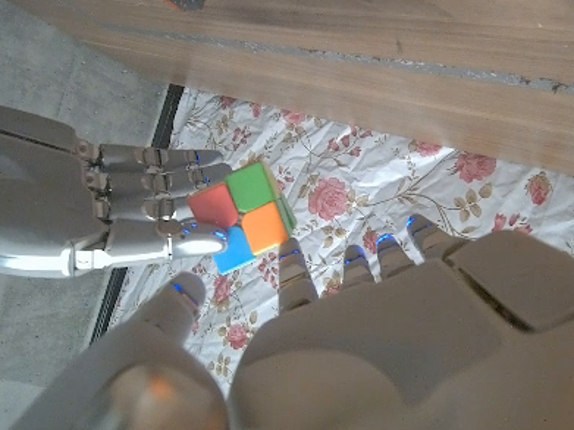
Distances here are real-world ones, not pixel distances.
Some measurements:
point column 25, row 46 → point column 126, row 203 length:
67.6cm
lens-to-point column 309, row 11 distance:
28.9cm
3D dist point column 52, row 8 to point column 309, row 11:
54.5cm
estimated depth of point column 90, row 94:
83.5cm
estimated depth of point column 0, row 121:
22.7cm
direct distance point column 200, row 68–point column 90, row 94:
35.6cm
